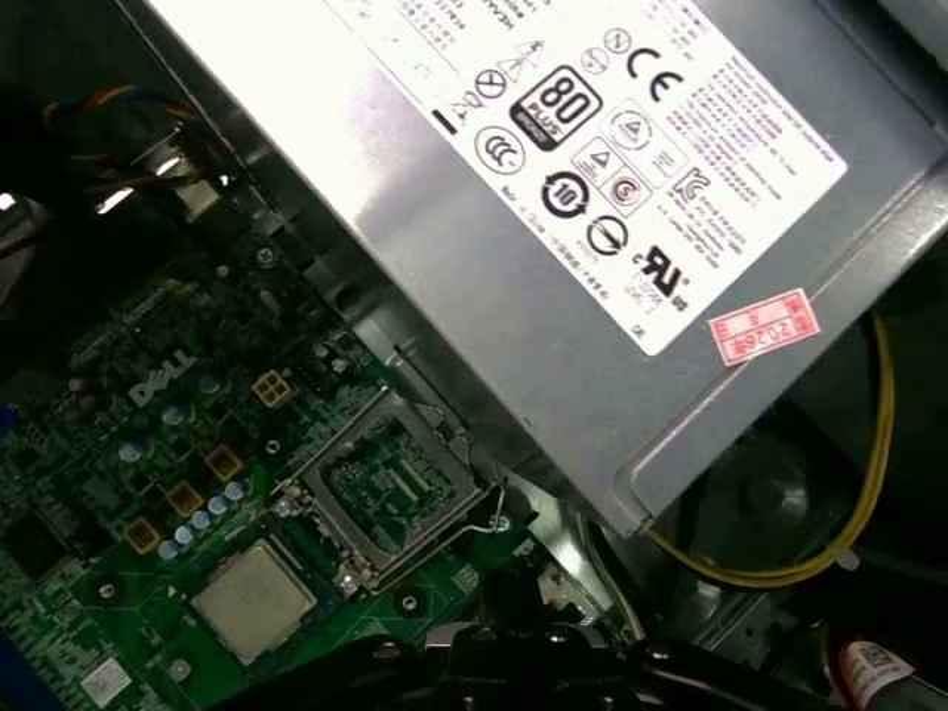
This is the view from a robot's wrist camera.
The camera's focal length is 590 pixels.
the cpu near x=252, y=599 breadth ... 3.4 cm
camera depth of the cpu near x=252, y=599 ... 20.3 cm
